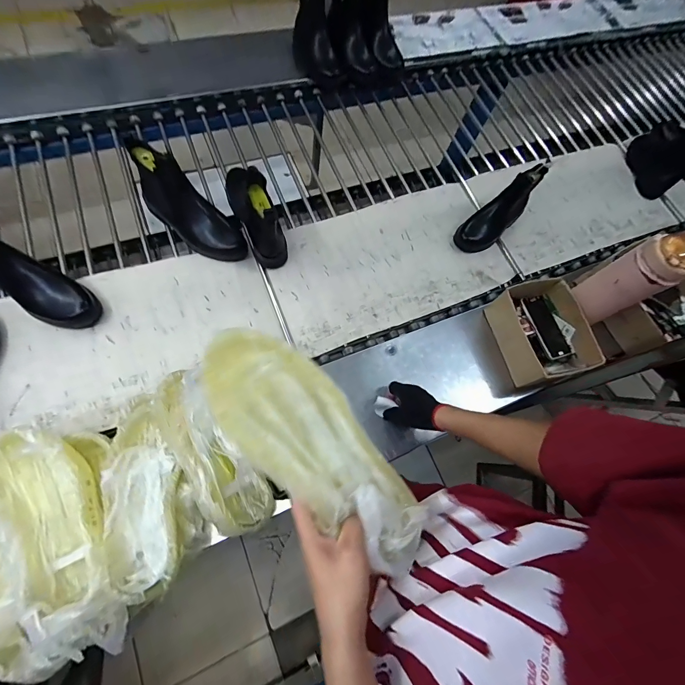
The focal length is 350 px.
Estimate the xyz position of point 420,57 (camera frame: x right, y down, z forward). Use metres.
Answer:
(0.278, -1.010, 1.226)

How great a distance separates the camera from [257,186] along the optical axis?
0.721m

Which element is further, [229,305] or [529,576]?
[229,305]

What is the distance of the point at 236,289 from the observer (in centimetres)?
79.3

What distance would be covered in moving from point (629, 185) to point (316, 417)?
1.356m

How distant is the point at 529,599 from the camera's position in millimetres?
236

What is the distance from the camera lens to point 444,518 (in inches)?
17.06

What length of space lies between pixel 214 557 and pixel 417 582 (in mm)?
1102

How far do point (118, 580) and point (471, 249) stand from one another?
0.976 m

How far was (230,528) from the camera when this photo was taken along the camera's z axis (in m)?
0.505

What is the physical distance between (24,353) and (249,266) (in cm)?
47.2

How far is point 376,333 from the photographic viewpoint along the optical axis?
0.808 meters

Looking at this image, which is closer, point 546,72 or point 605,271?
point 605,271

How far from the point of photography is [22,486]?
1.716 ft

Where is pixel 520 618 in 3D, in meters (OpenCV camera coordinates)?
(0.123, 0.190, 0.238)

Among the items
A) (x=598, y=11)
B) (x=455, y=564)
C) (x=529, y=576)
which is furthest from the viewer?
(x=598, y=11)

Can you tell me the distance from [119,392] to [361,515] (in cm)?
56.1

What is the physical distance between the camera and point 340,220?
34.88 inches

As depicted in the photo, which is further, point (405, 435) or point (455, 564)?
point (405, 435)

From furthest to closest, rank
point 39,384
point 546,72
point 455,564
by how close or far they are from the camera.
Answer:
point 546,72 → point 39,384 → point 455,564

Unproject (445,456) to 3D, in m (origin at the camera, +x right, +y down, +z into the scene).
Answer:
(0.417, 0.463, 1.403)

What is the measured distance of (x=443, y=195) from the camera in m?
1.006

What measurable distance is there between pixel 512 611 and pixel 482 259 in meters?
0.836
